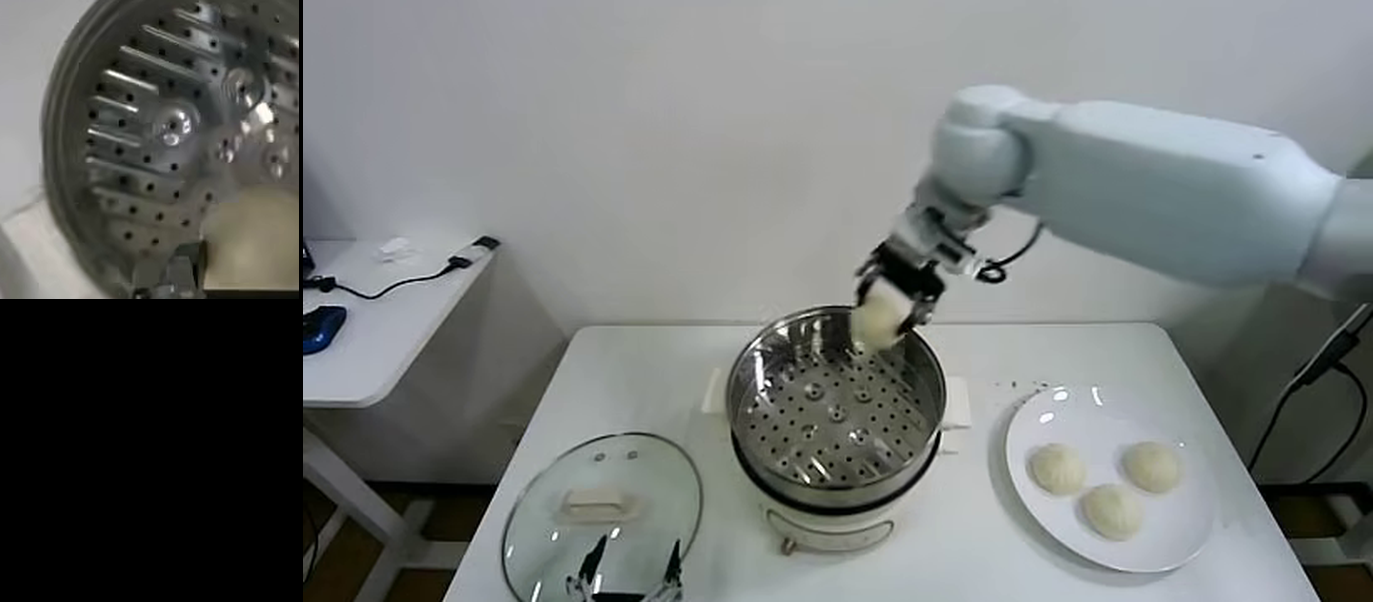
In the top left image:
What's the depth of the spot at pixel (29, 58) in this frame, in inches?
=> Roughly 18.9 in from the viewpoint.
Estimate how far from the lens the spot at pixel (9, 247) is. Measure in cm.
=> The depth is 49.9 cm.
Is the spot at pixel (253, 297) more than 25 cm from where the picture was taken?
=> no
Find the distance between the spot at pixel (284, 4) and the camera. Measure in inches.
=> About 13.0 in from the camera.
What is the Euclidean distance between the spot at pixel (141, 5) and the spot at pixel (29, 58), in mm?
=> Around 186 mm, point to point.
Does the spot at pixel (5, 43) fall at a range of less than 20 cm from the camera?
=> no
